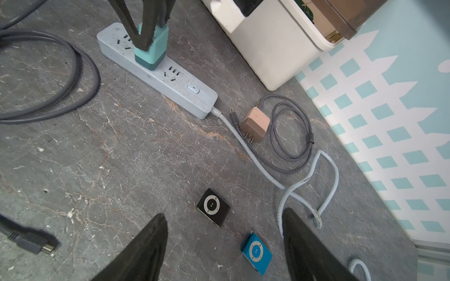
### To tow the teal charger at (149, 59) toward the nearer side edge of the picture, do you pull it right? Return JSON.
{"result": "no"}

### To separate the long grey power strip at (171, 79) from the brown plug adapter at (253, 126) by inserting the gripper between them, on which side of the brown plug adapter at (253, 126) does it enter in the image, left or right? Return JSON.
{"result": "left"}

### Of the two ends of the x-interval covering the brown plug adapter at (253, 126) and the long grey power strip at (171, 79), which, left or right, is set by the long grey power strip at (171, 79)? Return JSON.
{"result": "left"}

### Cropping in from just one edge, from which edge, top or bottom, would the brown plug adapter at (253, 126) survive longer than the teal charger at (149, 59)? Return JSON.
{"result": "top"}

